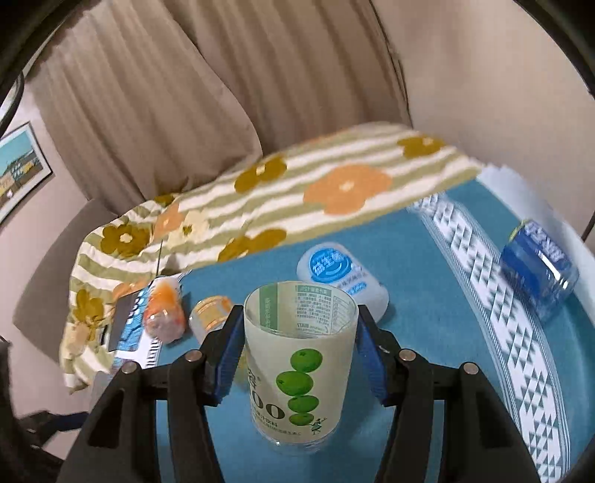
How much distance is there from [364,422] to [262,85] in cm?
139.5

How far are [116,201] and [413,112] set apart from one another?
6.631 ft

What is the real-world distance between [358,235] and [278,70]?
46.82 inches

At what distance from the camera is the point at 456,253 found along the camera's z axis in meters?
0.218

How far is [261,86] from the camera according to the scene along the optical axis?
1.008 m

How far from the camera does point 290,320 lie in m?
0.129

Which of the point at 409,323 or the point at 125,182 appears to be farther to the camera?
the point at 125,182

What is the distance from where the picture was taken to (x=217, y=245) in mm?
768

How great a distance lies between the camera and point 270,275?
0.983ft

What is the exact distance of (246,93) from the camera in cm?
102.5

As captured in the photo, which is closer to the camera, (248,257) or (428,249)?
(428,249)

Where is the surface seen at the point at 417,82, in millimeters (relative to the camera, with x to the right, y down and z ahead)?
(610, -875, 801)

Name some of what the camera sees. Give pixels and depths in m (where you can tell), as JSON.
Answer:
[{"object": "green-label cup", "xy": [300, 357], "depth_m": 0.085}, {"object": "blue cup", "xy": [539, 267]}]

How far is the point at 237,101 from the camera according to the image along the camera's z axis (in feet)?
3.031

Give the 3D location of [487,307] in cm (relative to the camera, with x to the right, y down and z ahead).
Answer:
(18.7, 5.3, 16.3)

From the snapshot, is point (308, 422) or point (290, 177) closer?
point (308, 422)

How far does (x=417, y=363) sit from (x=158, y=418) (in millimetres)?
302

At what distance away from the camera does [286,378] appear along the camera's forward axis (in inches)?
3.46
